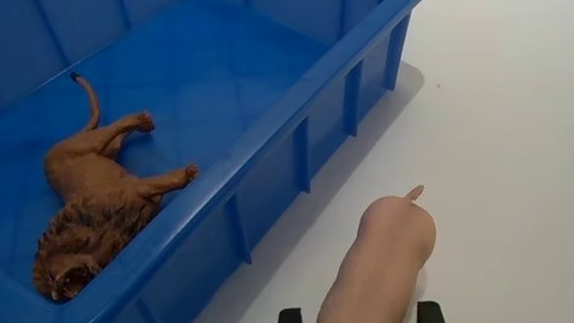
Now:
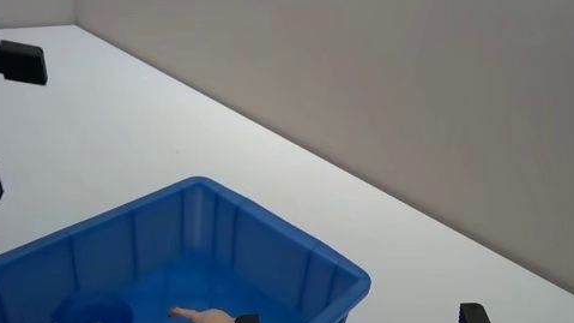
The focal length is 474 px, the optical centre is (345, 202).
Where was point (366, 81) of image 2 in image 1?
out of view
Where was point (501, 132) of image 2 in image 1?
out of view
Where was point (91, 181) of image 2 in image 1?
out of view
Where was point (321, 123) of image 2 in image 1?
out of view
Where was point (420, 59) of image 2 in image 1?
out of view
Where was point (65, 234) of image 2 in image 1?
out of view
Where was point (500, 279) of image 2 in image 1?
out of view
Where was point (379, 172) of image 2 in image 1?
out of view
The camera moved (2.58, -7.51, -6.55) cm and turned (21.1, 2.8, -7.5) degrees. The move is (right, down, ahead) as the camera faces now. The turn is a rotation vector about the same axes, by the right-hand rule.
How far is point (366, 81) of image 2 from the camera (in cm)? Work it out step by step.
In image 1: out of view, so can't triangulate
Depth by eye ≈ 56.4 cm
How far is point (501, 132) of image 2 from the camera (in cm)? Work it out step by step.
In image 1: out of view, so can't triangulate
Depth by eye ≈ 49.0 cm
